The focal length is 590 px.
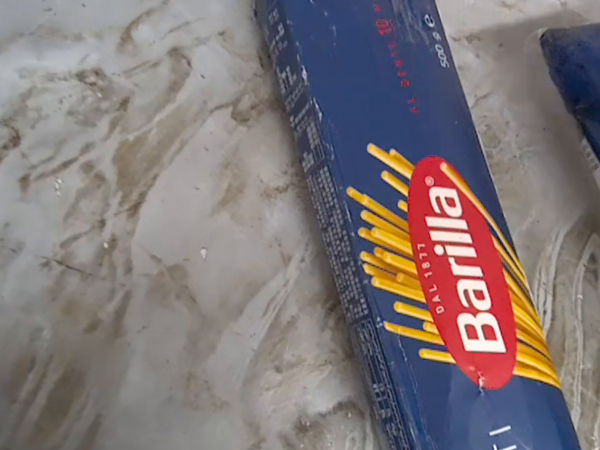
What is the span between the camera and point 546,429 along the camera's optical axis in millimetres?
199

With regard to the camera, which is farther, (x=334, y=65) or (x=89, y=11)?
(x=89, y=11)

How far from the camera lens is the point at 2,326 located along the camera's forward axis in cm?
21.0

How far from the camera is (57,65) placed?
24.4cm

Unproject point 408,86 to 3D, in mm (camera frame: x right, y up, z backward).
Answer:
(42, 49, -230)

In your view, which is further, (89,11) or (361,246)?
(89,11)

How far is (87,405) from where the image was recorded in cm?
20.8

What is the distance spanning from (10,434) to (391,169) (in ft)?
0.52

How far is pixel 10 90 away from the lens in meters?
0.24

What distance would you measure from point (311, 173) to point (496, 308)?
8.5cm

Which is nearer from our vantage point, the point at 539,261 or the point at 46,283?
the point at 46,283

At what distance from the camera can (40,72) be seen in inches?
9.52

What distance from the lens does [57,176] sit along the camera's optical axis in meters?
0.23

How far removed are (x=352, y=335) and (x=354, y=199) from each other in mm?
48

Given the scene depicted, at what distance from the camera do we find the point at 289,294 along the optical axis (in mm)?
236

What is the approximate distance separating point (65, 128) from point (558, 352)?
8.87 inches

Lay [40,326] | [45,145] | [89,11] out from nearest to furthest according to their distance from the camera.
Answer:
[40,326]
[45,145]
[89,11]

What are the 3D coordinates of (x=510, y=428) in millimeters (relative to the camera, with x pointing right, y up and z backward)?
(74, -68, -197)

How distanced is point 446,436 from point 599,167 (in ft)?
0.43

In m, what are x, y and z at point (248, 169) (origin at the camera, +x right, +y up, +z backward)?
(-0.021, 0.020, -0.249)

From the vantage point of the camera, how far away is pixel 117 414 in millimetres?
209

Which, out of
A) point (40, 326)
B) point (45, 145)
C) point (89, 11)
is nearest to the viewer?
point (40, 326)

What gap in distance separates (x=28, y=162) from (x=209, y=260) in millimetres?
75
